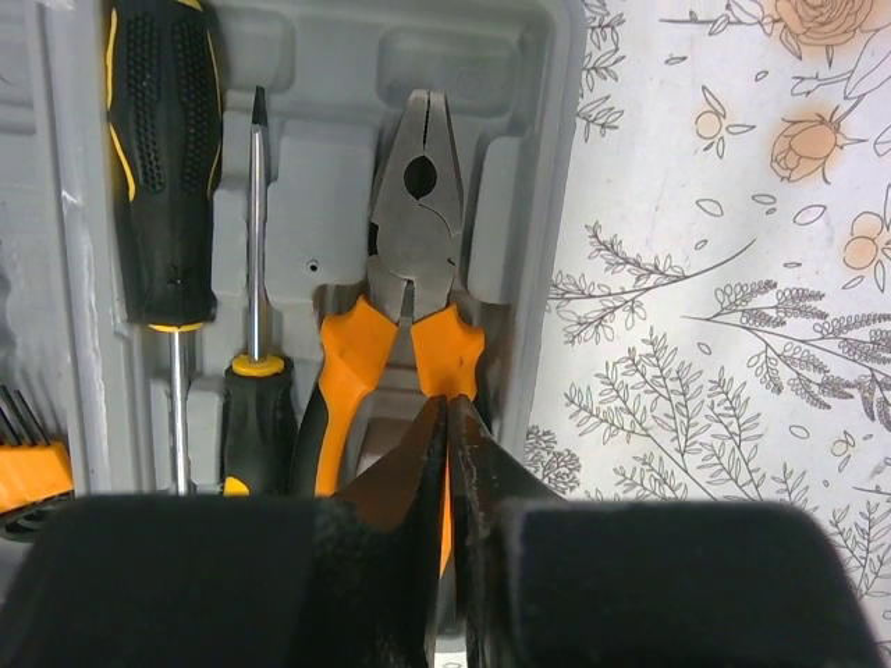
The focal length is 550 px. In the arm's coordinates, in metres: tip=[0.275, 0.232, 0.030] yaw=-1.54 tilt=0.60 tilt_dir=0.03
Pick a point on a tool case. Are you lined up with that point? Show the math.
Tool case: at (338, 63)
Where the gripper would land if lowered vertically: (449, 374)
Gap right in the image: about -0.030 m
Gap up in the image: about 0.092 m
Image right, in the arm's axes = (cos(yaw), sin(yaw)) = (cos(-1.54), sin(-1.54)) = (0.031, -1.000)
Image up, in the arm's axes = (-sin(yaw), cos(yaw)) = (1.000, 0.031)
Move = gap right * image right + gap up * image up = -0.030 * (0.031, -1.000) + 0.092 * (1.000, 0.031) = (0.091, 0.033) m
Target = tip + move = (0.275, 0.232) + (0.091, 0.033) = (0.366, 0.265) m
Distance to move = sqrt(0.091^2 + 0.033^2) = 0.097 m
Lined up (within 0.02 m)? 0.097 >= 0.02, so no
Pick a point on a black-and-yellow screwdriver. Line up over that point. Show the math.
Black-and-yellow screwdriver: at (164, 103)
Where the gripper would land if lowered vertically: (449, 374)
Gap right in the image: about -0.067 m
Gap up in the image: about 0.078 m
Image right, in the arm's axes = (cos(yaw), sin(yaw)) = (cos(-1.54), sin(-1.54)) = (0.031, -1.000)
Image up, in the arm's axes = (-sin(yaw), cos(yaw)) = (1.000, 0.031)
Move = gap right * image right + gap up * image up = -0.067 * (0.031, -1.000) + 0.078 * (1.000, 0.031) = (0.076, 0.069) m
Target = tip + move = (0.275, 0.232) + (0.076, 0.069) = (0.351, 0.301) m
Distance to move = sqrt(0.076^2 + 0.069^2) = 0.103 m
Lined up before the move (within 0.02 m)? 0.103 >= 0.02, so no
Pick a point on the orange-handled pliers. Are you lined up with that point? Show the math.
Orange-handled pliers: at (419, 194)
Where the gripper would land if lowered vertically: (449, 374)
Gap right in the image: about -0.007 m
Gap up in the image: about 0.056 m
Image right, in the arm's axes = (cos(yaw), sin(yaw)) = (cos(-1.54), sin(-1.54)) = (0.031, -1.000)
Image up, in the arm's axes = (-sin(yaw), cos(yaw)) = (1.000, 0.031)
Move = gap right * image right + gap up * image up = -0.007 * (0.031, -1.000) + 0.056 * (1.000, 0.031) = (0.056, 0.009) m
Target = tip + move = (0.275, 0.232) + (0.056, 0.009) = (0.331, 0.241) m
Distance to move = sqrt(0.056^2 + 0.009^2) = 0.057 m
Lined up (within 0.02 m)? 0.057 >= 0.02, so no
